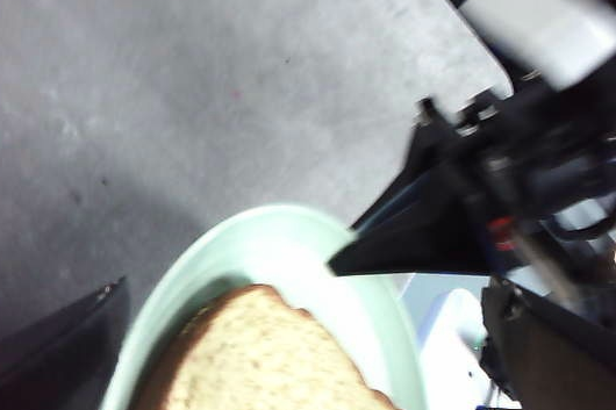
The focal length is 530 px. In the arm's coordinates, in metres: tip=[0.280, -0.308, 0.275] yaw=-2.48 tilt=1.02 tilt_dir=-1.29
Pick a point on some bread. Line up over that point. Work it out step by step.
Bread: pixel (255, 386)
Where the gripper would land: (228, 342)
Offset right in the image ≈ 0.009 m
Offset up in the image ≈ -0.012 m
Image right, in the arm's axes = (cos(yaw), sin(yaw)) = (cos(-2.48), sin(-2.48)) = (-0.789, -0.614)
Image up, in the arm's axes = (-sin(yaw), cos(yaw)) = (0.614, -0.789)
Move = offset right × image right + offset up × image up = 0.009 × (-0.789, -0.614) + (-0.012) × (0.614, -0.789) = (-0.014, 0.004) m
Target = tip + move = (0.280, -0.308) + (-0.014, 0.004) = (0.266, -0.304) m
Distance to move = √((-0.014)² + 0.004²) = 0.015 m
Lined up to begin with (within 0.02 m)? 0.015 < 0.02, so yes
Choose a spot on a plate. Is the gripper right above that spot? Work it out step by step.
Plate: pixel (280, 246)
Where the gripper would land: (228, 342)
Offset right in the image ≈ 0.030 m
Offset up in the image ≈ 0.051 m
Image right, in the arm's axes = (cos(yaw), sin(yaw)) = (cos(-2.48), sin(-2.48)) = (-0.789, -0.614)
Image up, in the arm's axes = (-sin(yaw), cos(yaw)) = (0.614, -0.789)
Move = offset right × image right + offset up × image up = 0.030 × (-0.789, -0.614) + 0.051 × (0.614, -0.789) = (0.008, -0.059) m
Target = tip + move = (0.280, -0.308) + (0.008, -0.059) = (0.288, -0.367) m
Distance to move = √(0.008² + (-0.059)²) = 0.060 m
Lined up (within 0.02 m)? 0.060 ≥ 0.02, so no
